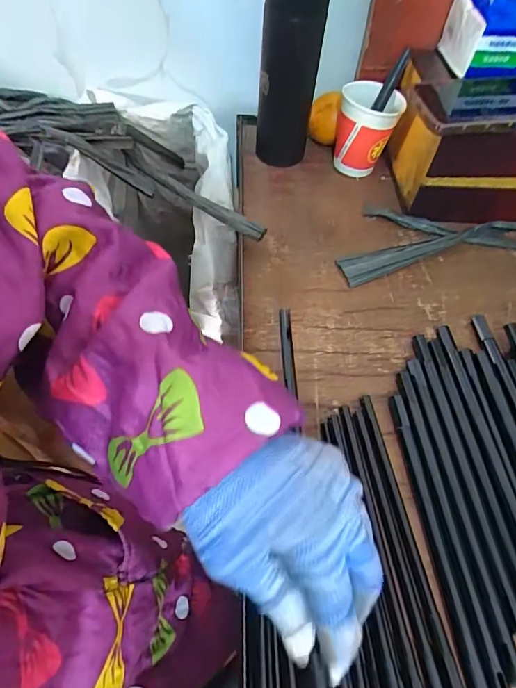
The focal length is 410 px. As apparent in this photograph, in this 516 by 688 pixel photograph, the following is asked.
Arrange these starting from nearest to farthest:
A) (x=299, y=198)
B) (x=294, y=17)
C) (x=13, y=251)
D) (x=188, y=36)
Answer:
(x=13, y=251), (x=294, y=17), (x=299, y=198), (x=188, y=36)

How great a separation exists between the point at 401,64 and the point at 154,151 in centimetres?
31.4

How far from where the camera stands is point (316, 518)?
0.161m

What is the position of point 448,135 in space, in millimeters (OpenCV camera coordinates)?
(184, -201, 395)

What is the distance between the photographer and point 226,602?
0.396 metres

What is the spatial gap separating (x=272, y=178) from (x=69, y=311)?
0.370m

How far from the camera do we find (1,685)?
0.216m

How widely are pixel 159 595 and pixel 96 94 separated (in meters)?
0.588

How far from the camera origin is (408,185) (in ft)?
1.632

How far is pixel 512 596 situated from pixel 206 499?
24.1 centimetres

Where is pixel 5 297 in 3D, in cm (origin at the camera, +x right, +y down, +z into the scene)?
(-12.6, -2.3, 20.4)

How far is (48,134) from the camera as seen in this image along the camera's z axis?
0.466 metres

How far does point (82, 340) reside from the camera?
0.213m

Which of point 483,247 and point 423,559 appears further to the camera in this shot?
point 483,247

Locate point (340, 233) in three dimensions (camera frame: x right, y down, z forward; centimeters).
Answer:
(9.6, -12.9, 47.7)

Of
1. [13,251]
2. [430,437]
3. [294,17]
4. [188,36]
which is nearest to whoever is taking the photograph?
[13,251]

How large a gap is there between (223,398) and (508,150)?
0.417 m

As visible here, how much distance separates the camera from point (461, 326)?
0.406 metres

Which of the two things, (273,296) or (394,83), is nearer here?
(273,296)

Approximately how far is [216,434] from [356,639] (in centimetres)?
10.4

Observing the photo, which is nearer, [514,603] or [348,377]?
[514,603]

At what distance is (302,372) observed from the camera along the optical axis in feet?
1.210

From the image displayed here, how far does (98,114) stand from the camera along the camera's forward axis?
50.5cm
